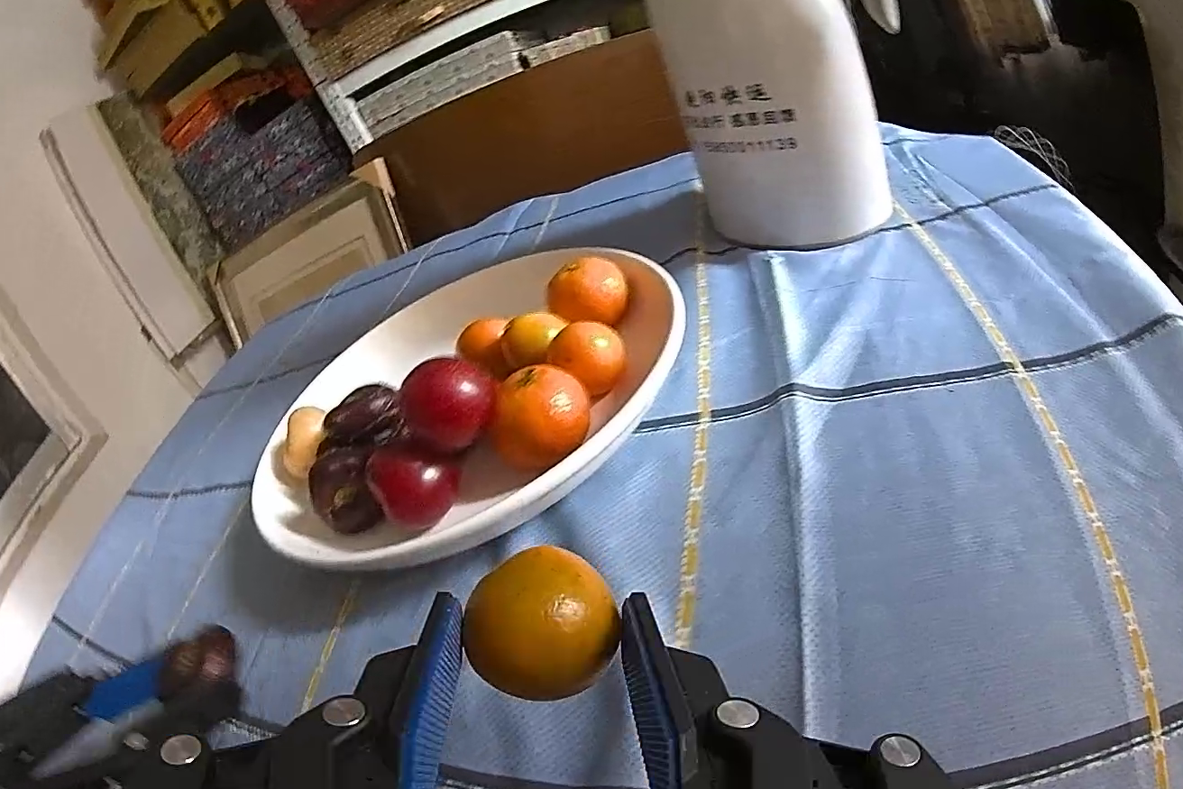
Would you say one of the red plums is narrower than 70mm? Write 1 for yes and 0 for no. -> 1
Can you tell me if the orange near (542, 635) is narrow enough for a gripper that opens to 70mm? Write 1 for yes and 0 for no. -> 1
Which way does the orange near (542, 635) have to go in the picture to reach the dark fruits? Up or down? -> Up
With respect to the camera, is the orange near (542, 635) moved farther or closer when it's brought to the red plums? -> Farther
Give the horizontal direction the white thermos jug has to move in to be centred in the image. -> Left
